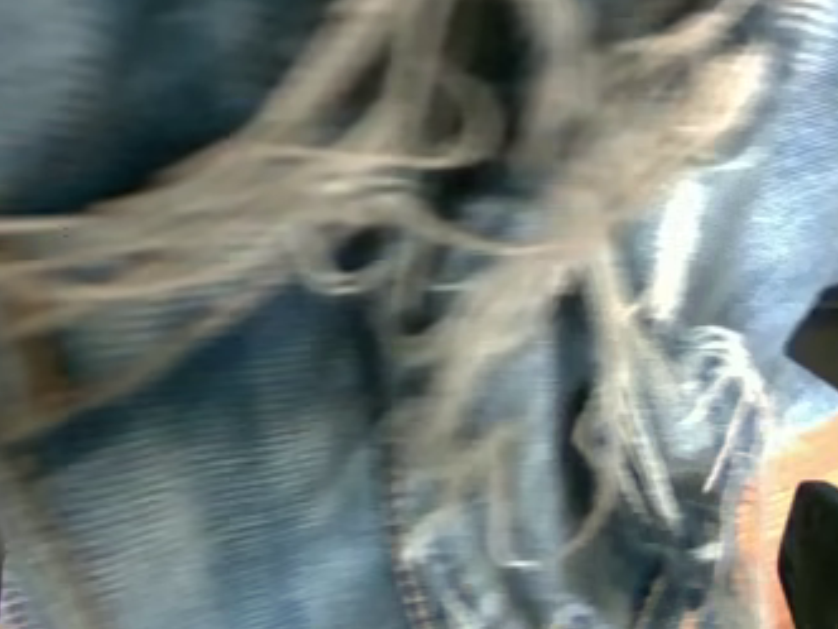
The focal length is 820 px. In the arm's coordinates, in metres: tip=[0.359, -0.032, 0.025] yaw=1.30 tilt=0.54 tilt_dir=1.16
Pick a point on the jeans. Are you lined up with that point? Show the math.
Jeans: pixel (321, 125)
Where the gripper would land: (270, 363)
Gap right in the image ≈ 0.010 m
Gap up in the image ≈ 0.035 m
Image right, in the arm's axes = (cos(yaw), sin(yaw)) = (cos(1.30), sin(1.30)) = (0.267, 0.964)
Image up, in the arm's axes = (-sin(yaw), cos(yaw)) = (-0.964, 0.267)
Move = gap right × image right + gap up × image up = 0.010 × (0.267, 0.964) + 0.035 × (-0.964, 0.267) = (-0.031, 0.019) m
Goal = tip + move = (0.359, -0.032) + (-0.031, 0.019) = (0.328, -0.013) m
Length of the move = √((-0.031)² + 0.019²) = 0.036 m
Lined up (within 0.02 m)? 0.036 ≥ 0.02, so no
